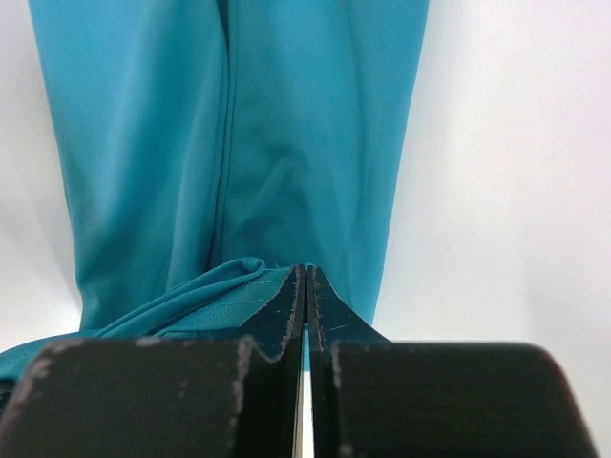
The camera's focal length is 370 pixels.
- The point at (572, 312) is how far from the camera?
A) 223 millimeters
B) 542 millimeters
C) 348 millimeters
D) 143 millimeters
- A
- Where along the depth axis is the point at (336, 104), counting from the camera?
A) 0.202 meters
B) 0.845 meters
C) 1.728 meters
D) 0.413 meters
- A
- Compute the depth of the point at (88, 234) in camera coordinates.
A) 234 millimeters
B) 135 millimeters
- A
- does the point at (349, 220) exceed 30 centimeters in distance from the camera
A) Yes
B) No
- B
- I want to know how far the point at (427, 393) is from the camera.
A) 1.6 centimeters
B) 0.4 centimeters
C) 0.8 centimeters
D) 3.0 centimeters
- D
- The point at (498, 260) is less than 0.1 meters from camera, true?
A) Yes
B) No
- B
